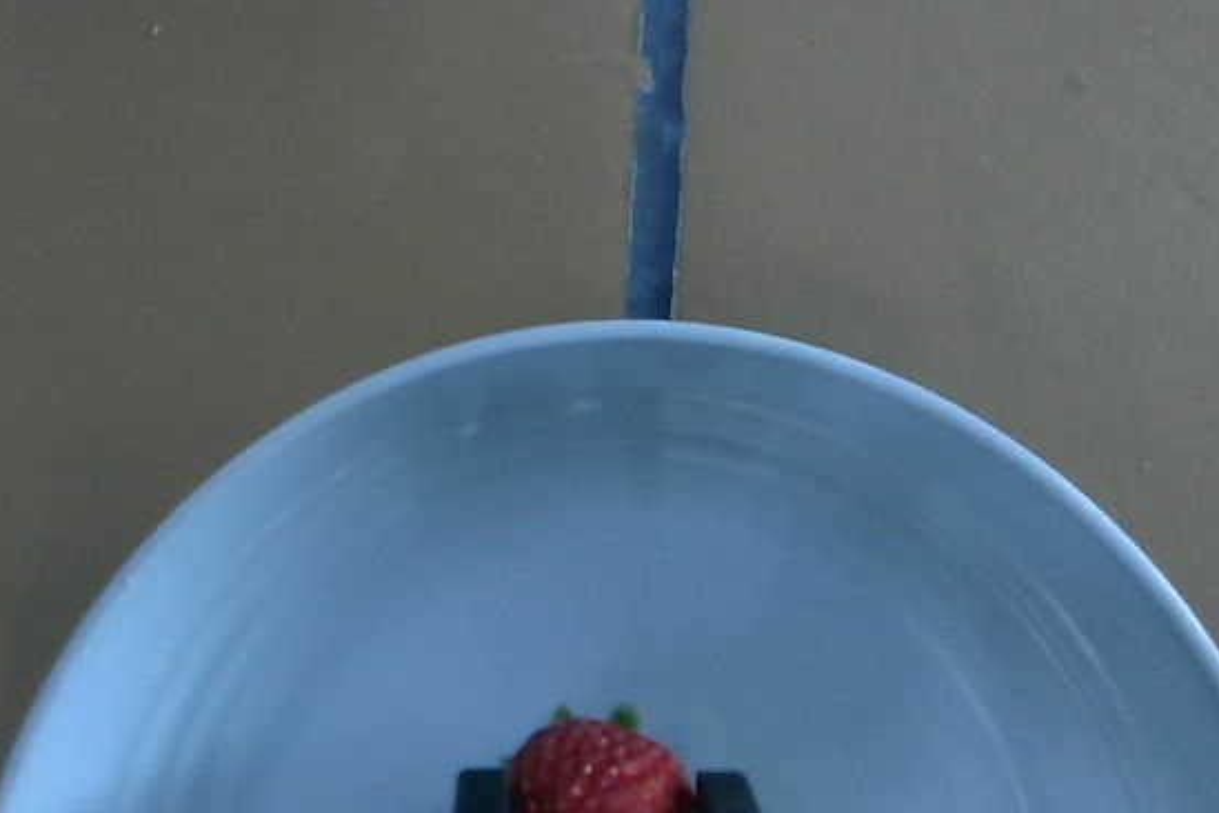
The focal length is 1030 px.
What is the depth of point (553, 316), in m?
0.190
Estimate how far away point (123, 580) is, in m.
0.162
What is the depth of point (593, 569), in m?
0.181
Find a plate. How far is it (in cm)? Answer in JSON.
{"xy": [731, 534], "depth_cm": 18.0}
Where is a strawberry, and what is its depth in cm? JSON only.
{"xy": [580, 767], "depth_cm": 13.9}
